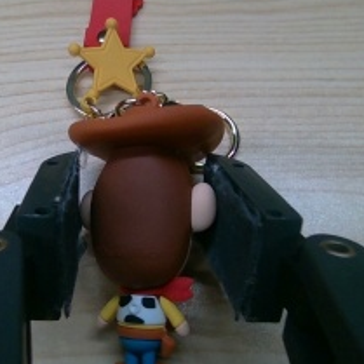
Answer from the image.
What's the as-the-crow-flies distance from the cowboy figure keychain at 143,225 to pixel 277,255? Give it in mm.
26 mm

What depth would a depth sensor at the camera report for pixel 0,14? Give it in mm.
149 mm

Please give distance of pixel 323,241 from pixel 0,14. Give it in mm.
151 mm

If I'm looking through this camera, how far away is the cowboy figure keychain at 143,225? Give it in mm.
79 mm

